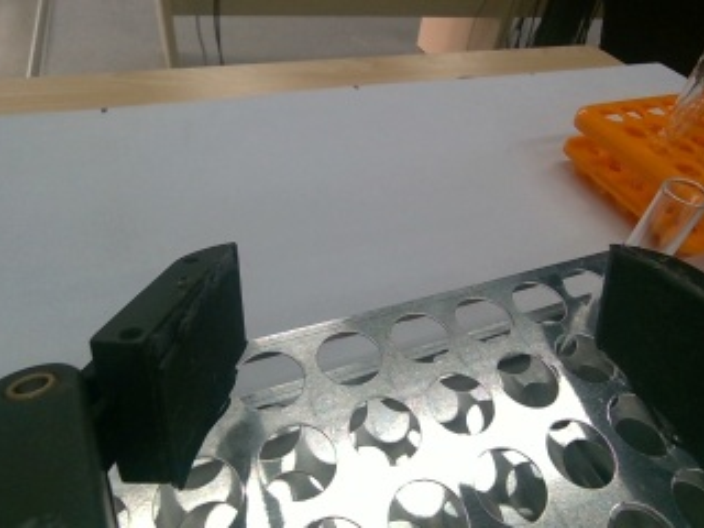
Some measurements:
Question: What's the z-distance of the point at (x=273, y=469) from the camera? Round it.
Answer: 4 inches

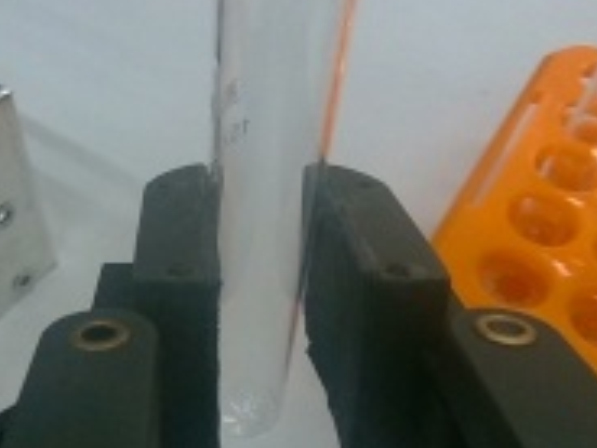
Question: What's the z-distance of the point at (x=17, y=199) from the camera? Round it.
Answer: 8 inches

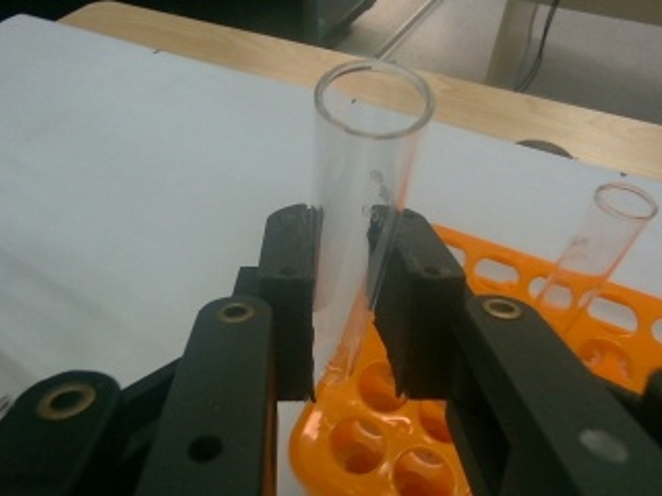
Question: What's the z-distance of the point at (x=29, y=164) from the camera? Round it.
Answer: 12 inches

